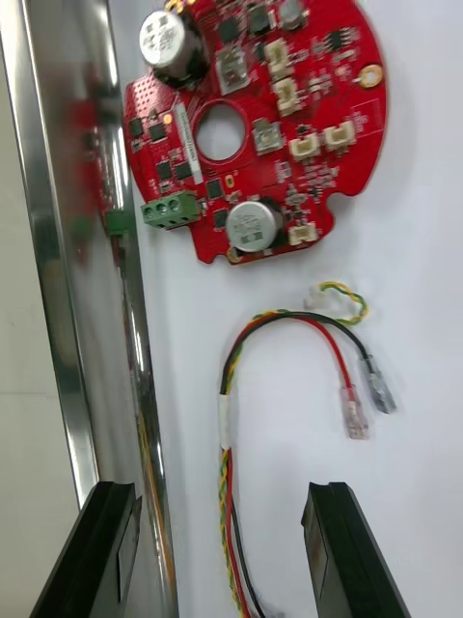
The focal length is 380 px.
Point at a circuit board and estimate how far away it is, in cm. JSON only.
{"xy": [313, 99], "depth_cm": 11.9}
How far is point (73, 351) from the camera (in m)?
0.13
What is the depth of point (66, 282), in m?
0.13
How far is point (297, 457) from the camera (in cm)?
15.8
